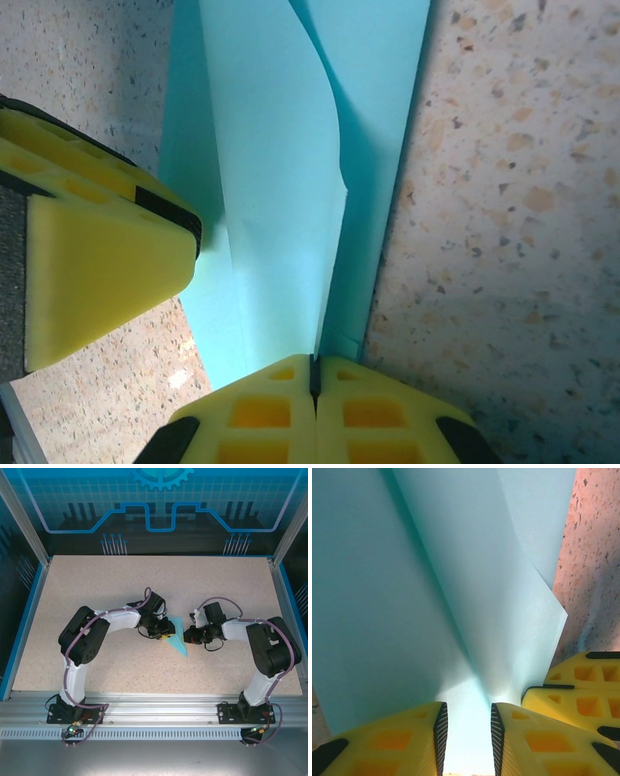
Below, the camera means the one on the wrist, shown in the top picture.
What translation of the gripper, in its own frame, lands the fingertips on the paper near <277, 174>? Give it in centimeters. Answer in JSON. Use signs: + is right and up and forward. -> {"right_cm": -1.0, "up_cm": 4.3, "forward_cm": 2.6}
